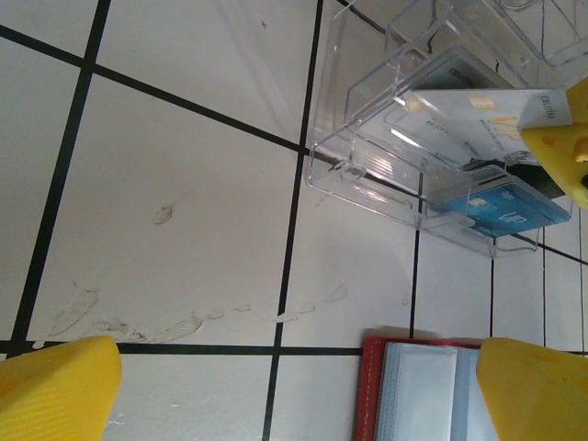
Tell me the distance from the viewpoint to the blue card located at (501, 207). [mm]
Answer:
About 232 mm
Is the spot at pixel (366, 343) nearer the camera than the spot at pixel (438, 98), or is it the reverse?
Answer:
The spot at pixel (438, 98)
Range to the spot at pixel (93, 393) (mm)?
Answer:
About 83 mm
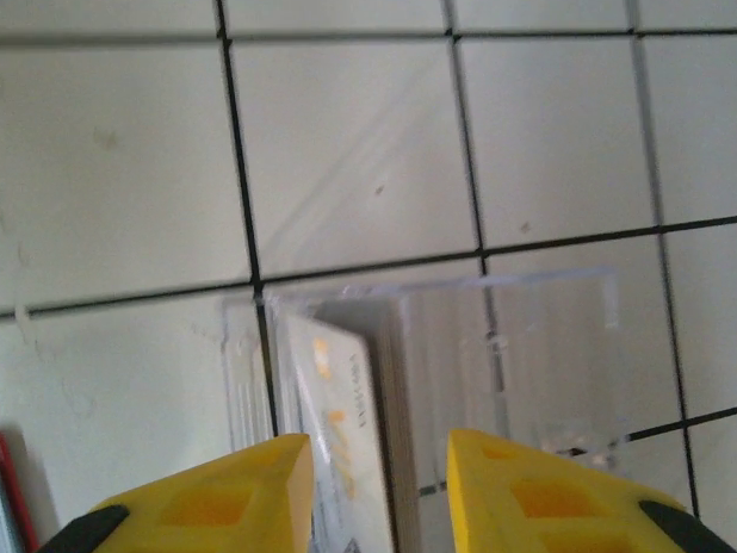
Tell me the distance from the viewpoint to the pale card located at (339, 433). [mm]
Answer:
About 137 mm
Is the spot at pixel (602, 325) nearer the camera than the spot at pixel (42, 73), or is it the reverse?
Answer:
The spot at pixel (42, 73)
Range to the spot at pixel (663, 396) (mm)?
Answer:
About 234 mm
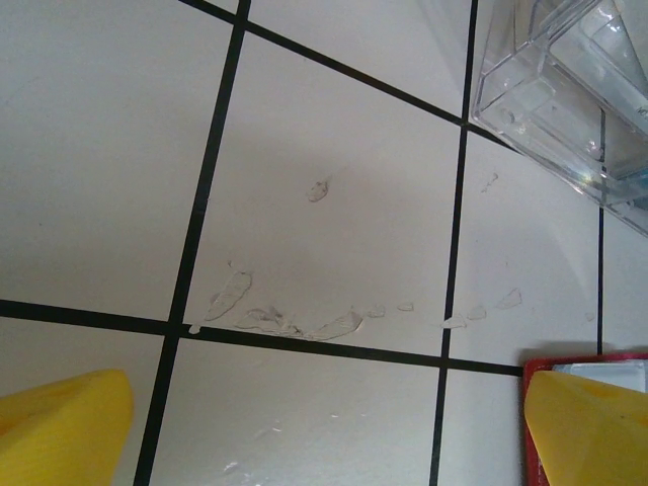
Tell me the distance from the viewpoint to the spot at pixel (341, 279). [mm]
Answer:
About 137 mm
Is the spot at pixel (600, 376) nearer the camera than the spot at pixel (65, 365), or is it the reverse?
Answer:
The spot at pixel (65, 365)
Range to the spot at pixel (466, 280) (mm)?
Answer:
About 162 mm
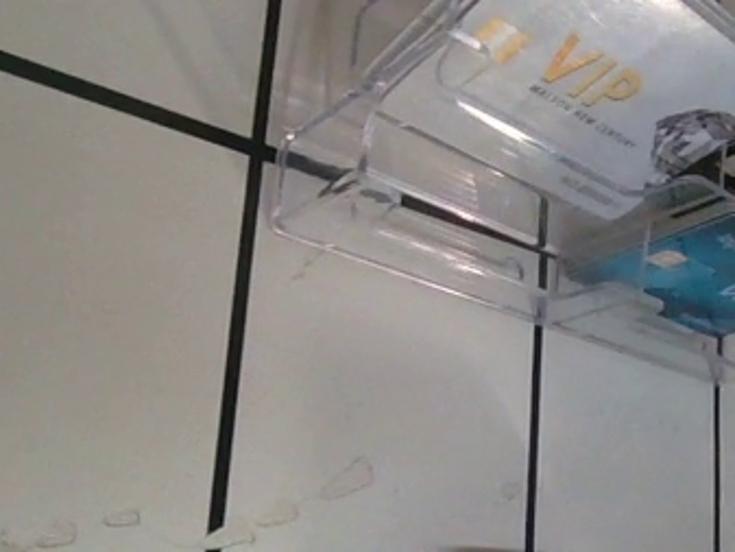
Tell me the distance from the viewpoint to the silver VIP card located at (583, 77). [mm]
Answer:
About 188 mm
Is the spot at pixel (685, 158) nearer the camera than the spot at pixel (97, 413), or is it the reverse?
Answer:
The spot at pixel (97, 413)
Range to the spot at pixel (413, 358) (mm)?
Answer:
About 217 mm
